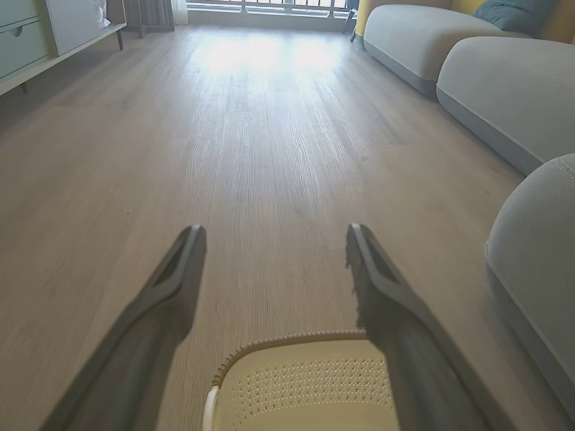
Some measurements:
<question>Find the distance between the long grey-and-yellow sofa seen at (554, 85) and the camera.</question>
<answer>From the viewpoint of this photo, the long grey-and-yellow sofa seen at (554, 85) is 1.01 m away.</answer>
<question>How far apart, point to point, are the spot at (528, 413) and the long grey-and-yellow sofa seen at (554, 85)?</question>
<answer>The Euclidean distance from the spot at (528, 413) to the long grey-and-yellow sofa seen at (554, 85) measures 0.91 m.</answer>
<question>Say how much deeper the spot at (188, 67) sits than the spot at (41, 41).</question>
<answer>The extra depth of the spot at (188, 67) over the spot at (41, 41) is 0.65 m.</answer>
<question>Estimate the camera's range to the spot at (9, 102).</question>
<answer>Relative to the camera, the spot at (9, 102) sits at a depth of 1.44 m.</answer>
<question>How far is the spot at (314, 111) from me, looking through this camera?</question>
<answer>Measured from the camera, the spot at (314, 111) is 1.54 m away.</answer>
